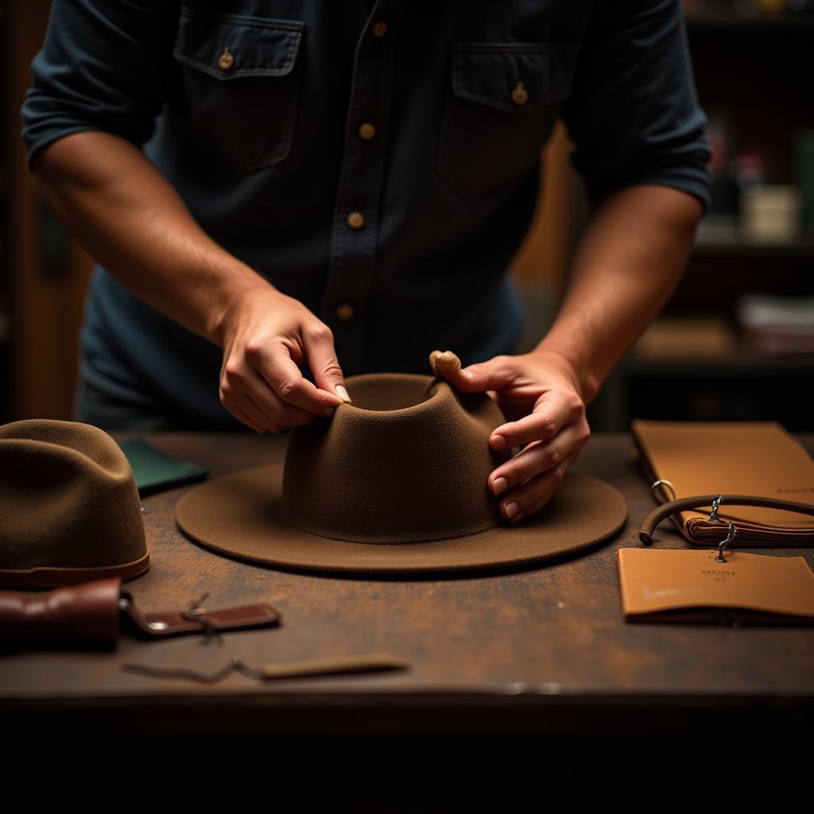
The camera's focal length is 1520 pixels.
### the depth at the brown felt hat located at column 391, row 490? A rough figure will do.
About 119 centimetres.

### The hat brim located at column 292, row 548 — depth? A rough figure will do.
Close to 118 centimetres.

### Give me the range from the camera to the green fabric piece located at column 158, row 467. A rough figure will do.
Looks like 139 centimetres.

